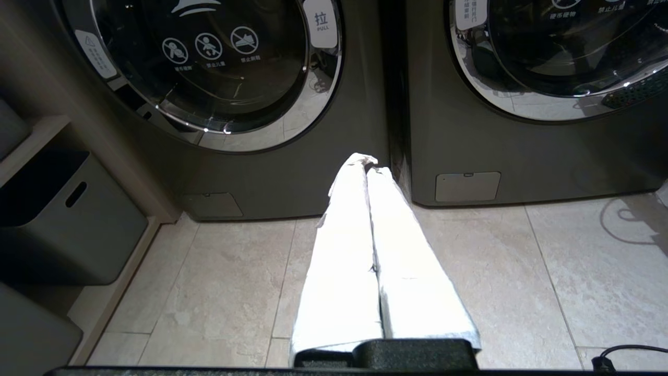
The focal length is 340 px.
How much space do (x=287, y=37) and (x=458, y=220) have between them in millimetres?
659

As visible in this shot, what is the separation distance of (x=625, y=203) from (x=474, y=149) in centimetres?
47.2

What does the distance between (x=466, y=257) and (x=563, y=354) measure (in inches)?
11.10

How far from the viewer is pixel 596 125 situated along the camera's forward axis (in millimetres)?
758

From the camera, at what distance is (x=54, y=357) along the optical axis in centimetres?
81.4

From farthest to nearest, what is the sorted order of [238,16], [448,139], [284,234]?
[284,234] > [448,139] > [238,16]

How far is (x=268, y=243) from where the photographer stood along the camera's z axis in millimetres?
1031

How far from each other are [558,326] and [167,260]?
1.061m

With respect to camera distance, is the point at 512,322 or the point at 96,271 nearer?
the point at 512,322

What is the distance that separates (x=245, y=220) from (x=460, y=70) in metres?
0.763

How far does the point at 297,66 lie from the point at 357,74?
5.05 inches

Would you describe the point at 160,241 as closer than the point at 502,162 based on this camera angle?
No

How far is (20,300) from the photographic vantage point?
2.448ft

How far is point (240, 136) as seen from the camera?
82.6 centimetres

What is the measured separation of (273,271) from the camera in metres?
0.962

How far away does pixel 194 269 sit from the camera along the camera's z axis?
3.342 ft

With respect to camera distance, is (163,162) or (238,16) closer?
(238,16)

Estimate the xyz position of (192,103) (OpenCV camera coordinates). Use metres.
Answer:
(-0.327, -0.199, 0.793)

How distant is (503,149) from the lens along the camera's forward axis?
2.685 ft

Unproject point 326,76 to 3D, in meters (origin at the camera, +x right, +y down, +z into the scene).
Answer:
(-0.013, -0.237, 0.720)

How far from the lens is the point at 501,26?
621 millimetres

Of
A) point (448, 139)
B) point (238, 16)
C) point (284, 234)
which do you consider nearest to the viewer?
point (238, 16)

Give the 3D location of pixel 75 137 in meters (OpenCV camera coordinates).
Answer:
(-0.686, -0.136, 0.907)
